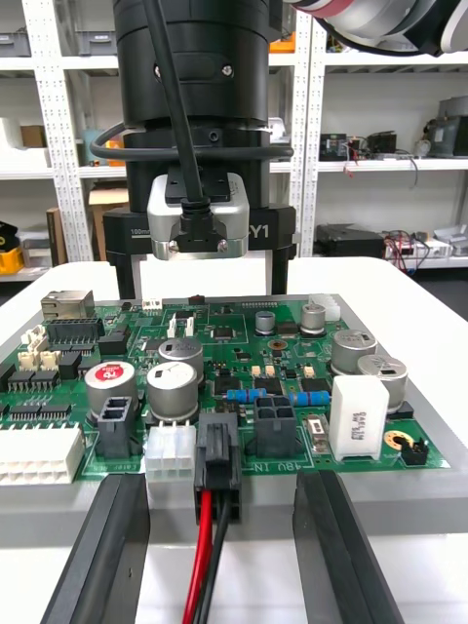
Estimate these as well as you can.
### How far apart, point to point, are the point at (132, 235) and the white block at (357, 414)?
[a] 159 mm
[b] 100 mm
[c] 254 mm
[a] 159 mm

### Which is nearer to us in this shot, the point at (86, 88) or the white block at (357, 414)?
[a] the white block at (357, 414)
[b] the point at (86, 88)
[a] the white block at (357, 414)

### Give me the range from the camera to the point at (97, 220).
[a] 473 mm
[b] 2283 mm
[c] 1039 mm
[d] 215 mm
[b] 2283 mm

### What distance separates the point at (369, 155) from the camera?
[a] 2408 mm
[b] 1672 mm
[a] 2408 mm

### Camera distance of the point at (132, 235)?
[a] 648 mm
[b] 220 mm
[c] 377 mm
[b] 220 mm

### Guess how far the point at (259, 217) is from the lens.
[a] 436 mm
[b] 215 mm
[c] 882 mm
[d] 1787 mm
[b] 215 mm

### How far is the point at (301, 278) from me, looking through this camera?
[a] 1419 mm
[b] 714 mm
[b] 714 mm

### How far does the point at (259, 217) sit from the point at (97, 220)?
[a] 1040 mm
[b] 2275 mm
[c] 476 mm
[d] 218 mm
[b] 2275 mm

